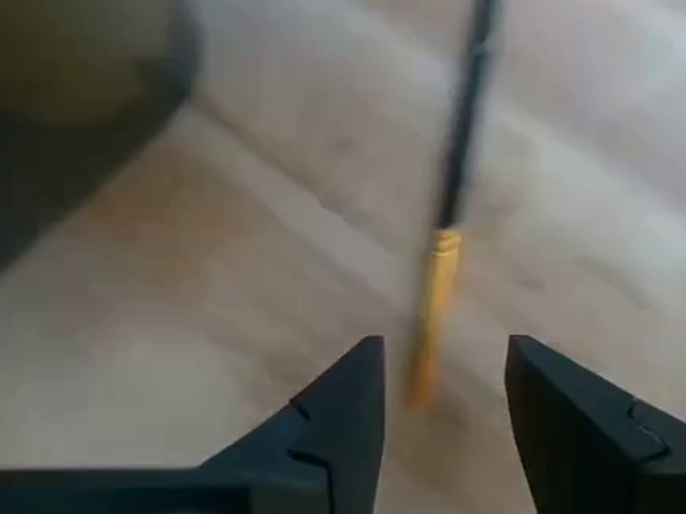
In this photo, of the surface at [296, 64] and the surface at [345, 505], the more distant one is the surface at [296, 64].
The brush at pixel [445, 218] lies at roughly 0.12 m from the camera.
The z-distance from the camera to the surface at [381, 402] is 0.09 m.
